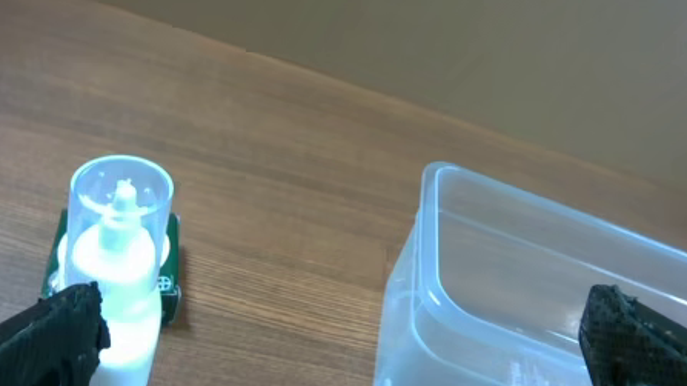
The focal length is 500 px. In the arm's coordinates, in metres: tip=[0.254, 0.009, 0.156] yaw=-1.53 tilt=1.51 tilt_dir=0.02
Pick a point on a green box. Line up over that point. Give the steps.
Green box: pixel (171, 276)
Where the gripper would land: below the picture
Offset right in the picture ~ -0.047 m
Offset up in the picture ~ 0.126 m
Picture right, in the arm's axes = (cos(yaw), sin(yaw)) = (cos(-1.53), sin(-1.53)) = (0.041, -0.999)
Picture up, in the arm's axes = (-sin(yaw), cos(yaw)) = (0.999, 0.041)
Move = offset right * picture right + offset up * picture up = -0.047 * (0.041, -0.999) + 0.126 * (0.999, 0.041) = (0.124, 0.052) m
Target = tip + move = (0.254, 0.009) + (0.124, 0.052) = (0.378, 0.061) m
Length of the move = sqrt(0.124**2 + 0.052**2) = 0.134 m
Lined up before the move (within 0.02 m)? 0.134 >= 0.02, so no
